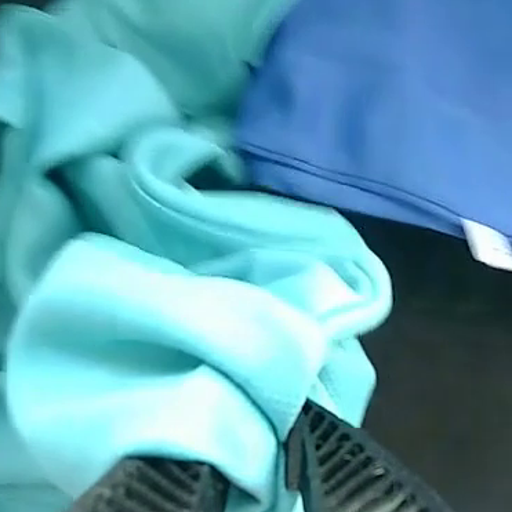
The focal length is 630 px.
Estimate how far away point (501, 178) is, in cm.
22.8
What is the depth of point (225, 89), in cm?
22.6
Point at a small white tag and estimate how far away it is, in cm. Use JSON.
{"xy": [490, 243], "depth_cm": 22.2}
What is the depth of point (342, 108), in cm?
22.4
